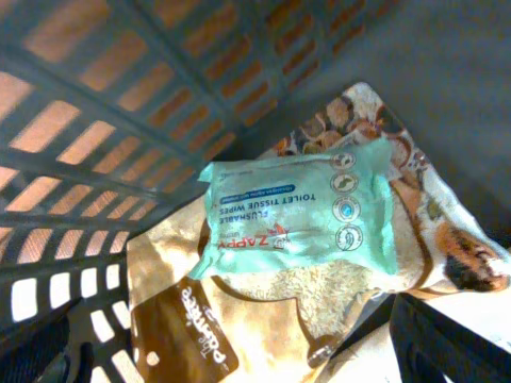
finger-to-pale green toilet tissue pack at [298, 207] gap (cm): 10.4
